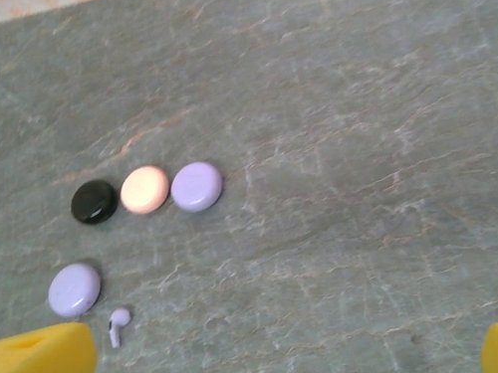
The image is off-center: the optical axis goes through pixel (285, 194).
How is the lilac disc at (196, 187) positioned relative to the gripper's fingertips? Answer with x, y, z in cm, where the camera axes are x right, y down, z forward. (-8.4, -4.2, 27.1)
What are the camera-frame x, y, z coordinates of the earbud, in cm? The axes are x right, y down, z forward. (-14.5, 10.8, 34.1)
